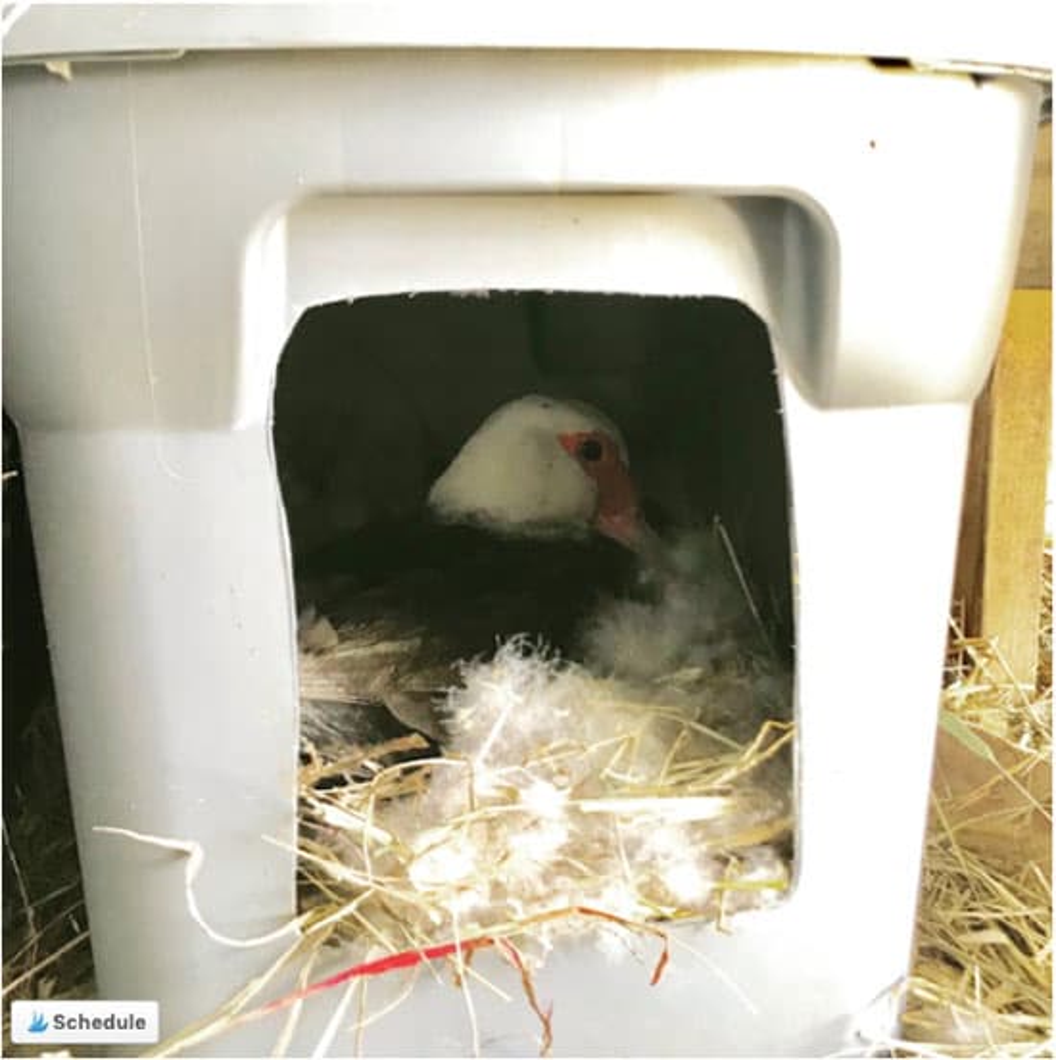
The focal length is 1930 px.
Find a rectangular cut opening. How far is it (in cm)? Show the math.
Pixel: (540, 609)
Edges: (517, 292), (546, 949)
Size in the image = sqrt((546 - 517)**2 + (949 - 292)**2) = 658 px
Physical size ~ 32.0 cm
Depth = focal length * physical size / size in the image = 1930 * 32.0 / 658 = 93.9 cm
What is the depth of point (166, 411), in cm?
74.2
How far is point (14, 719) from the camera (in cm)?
95.9
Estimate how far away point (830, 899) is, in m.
0.811
